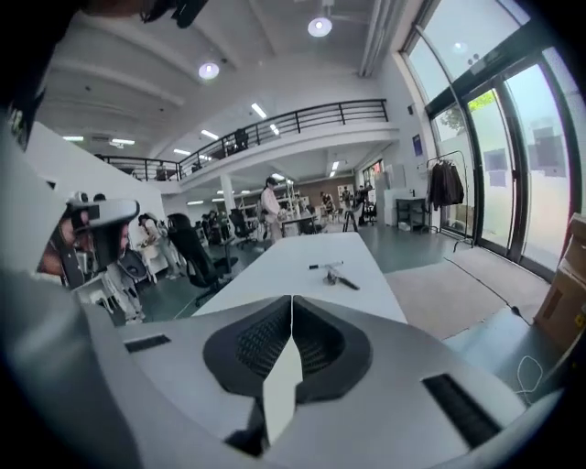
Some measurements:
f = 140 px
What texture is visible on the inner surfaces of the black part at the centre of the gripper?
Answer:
The inner surfaces have a fine, grid-like texture.
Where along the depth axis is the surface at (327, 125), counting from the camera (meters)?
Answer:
about 3.33 m
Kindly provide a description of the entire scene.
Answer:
A white table with a small tool-like item on it extends away from the gripper in a large, bright room with an upper level bordered by a dark railing. Black office chairs and people are visible on the left and in the background. On the right, dark garments hang from a rack near tall glass doors, and cardboard boxes stand at the edge of the view.
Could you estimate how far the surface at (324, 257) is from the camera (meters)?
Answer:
about 0.65 m
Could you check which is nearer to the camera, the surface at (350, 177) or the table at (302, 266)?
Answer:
the table at (302, 266)
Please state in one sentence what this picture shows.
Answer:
The picture shows a wide-angle view from a gripper-mounted camera facing a white table in a spacious indoor workspace with an upper level.
